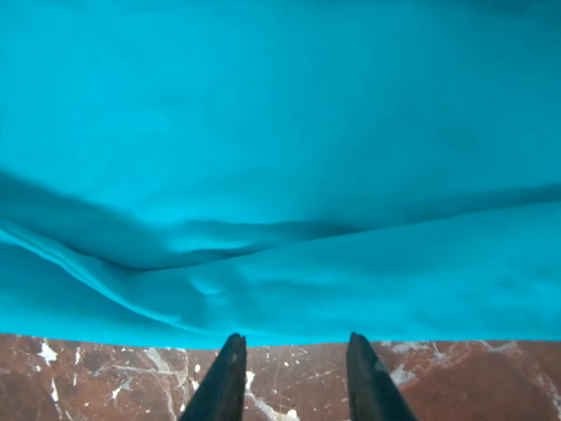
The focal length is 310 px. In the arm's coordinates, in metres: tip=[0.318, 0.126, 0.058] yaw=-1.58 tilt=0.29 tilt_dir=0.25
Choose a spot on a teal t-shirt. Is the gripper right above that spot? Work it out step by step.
Teal t-shirt: pixel (305, 122)
Spot straight below the gripper: (296, 283)
Offset right in the image ≈ 0.002 m
Offset up in the image ≈ 0.063 m
Image right, in the arm's axes = (cos(yaw), sin(yaw)) = (cos(-1.58), sin(-1.58)) = (-0.009, -1.000)
Image up, in the arm's axes = (-sin(yaw), cos(yaw)) = (1.000, -0.009)
Move = offset right · image right + offset up · image up = 0.002 · (-0.009, -1.000) + 0.063 · (1.000, -0.009) = (0.063, -0.003) m
Target = tip + move = (0.318, 0.126) + (0.063, -0.003) = (0.381, 0.123) m
Length of the move = √(0.063² + (-0.003)²) = 0.063 m
Lined up (within 0.02 m)? 0.063 ≥ 0.02, so no
